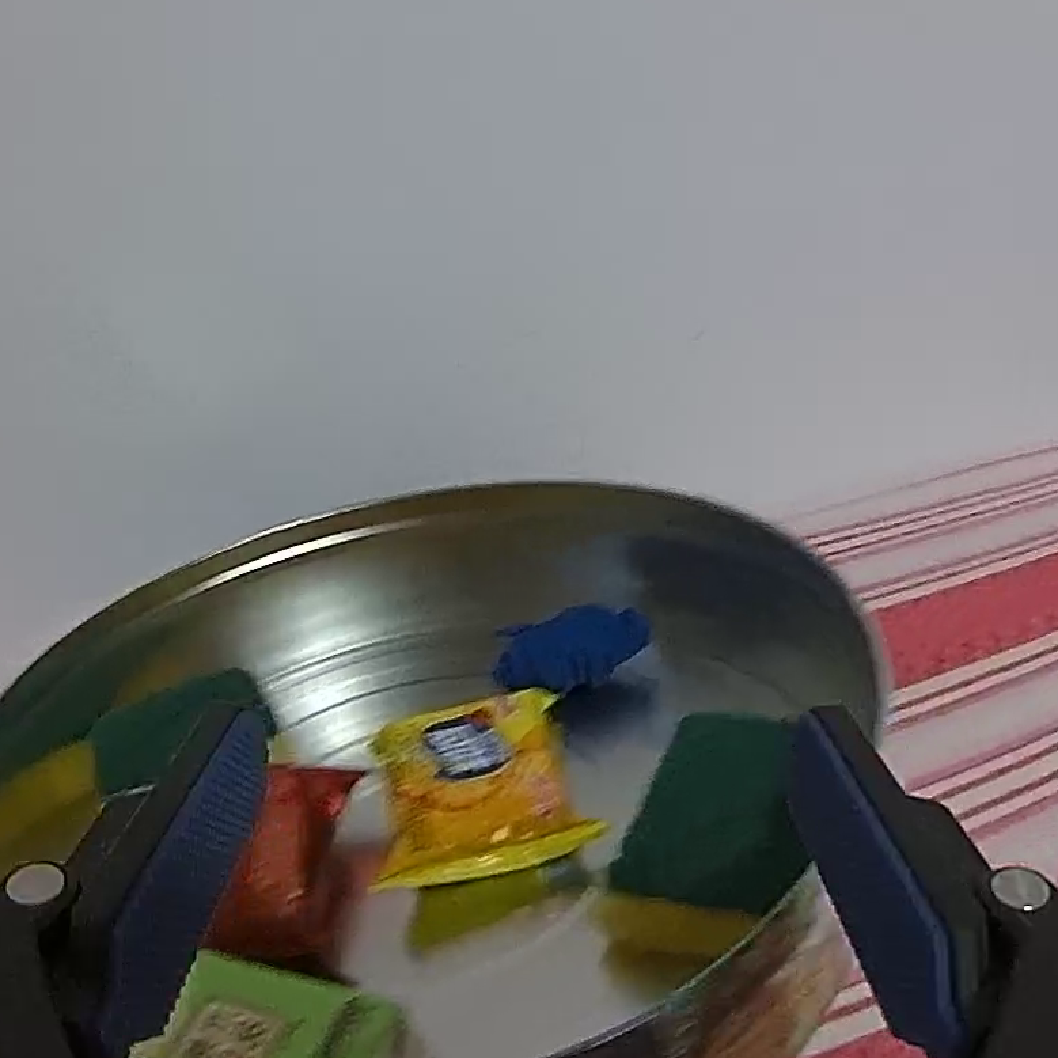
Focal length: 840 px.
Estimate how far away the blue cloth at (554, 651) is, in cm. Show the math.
Actual size ≈ 5.7 cm
Edge pixels: (496, 664), (649, 631)
Size in pixels = √((649 − 496)² + (664 − 631)²) = 157 px
Distance from the camera = focal length × actual size ÷ size in pixels = 840 × 5.7 ÷ 157 = 30.5 cm
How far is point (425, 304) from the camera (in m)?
0.36
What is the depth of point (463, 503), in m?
0.34
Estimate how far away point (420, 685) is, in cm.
32.4
